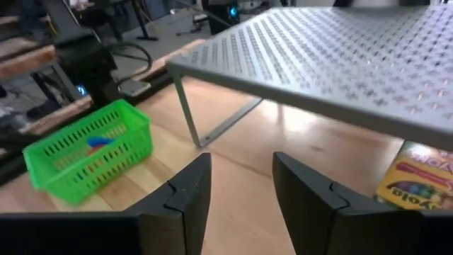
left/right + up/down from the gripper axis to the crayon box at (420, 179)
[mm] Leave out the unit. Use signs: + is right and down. +166, +61
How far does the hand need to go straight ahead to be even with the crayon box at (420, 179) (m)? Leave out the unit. 0.081
